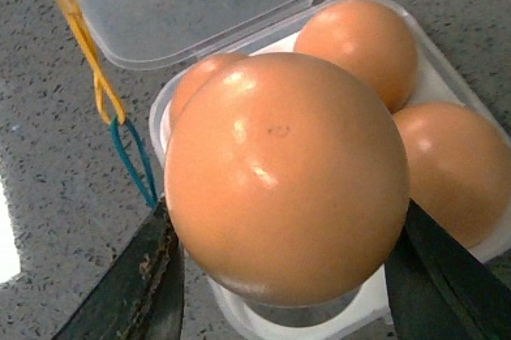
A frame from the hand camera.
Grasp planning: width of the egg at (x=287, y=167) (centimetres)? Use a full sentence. From the image, the width of the egg at (x=287, y=167) is estimated at 3.9 centimetres.
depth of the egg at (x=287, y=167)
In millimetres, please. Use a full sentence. From the viewpoint of this photo, the egg at (x=287, y=167) is 75 millimetres away.
